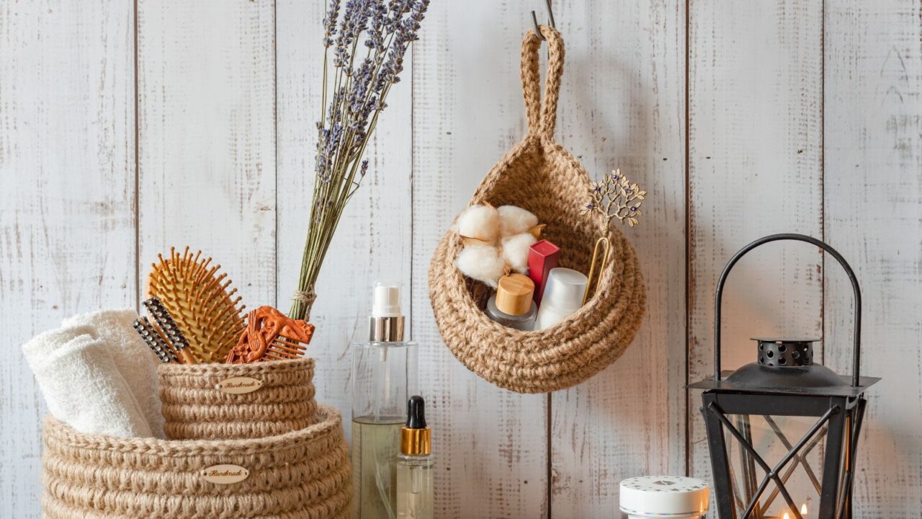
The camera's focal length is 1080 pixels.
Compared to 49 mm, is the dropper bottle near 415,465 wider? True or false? False
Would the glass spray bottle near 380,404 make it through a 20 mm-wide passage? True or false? False
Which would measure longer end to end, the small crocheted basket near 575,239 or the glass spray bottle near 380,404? The small crocheted basket
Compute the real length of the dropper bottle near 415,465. Around 96 mm
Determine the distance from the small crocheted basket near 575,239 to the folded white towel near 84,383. Around 396 mm
